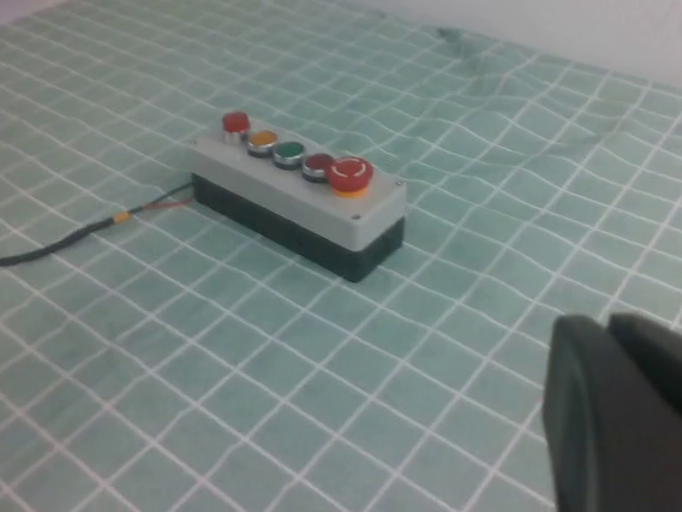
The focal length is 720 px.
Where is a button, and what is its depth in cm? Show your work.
Pixel: (348, 174)
Opposite edges: (327, 176), (372, 176)
Size in the image = 372 - 327 = 45 px
Real size ≈ 3.7 cm
Depth = focal length × real size / size in the image = 720 × 3.7 / 45 = 59.2 cm
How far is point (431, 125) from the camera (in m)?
0.800
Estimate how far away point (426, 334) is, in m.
0.555
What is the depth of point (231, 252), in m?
0.641
